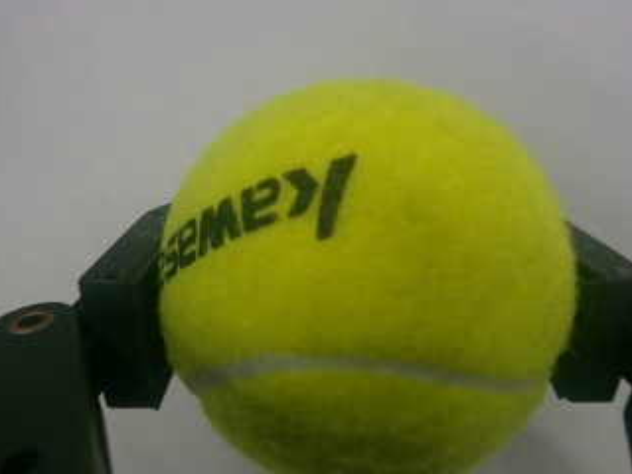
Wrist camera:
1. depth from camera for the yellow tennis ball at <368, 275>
2.0 in
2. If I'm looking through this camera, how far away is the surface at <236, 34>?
7.6 in
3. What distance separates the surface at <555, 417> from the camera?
4.8 in
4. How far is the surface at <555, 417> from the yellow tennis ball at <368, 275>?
4.1 in
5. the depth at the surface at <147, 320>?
3.0 in
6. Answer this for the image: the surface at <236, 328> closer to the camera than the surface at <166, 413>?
Yep
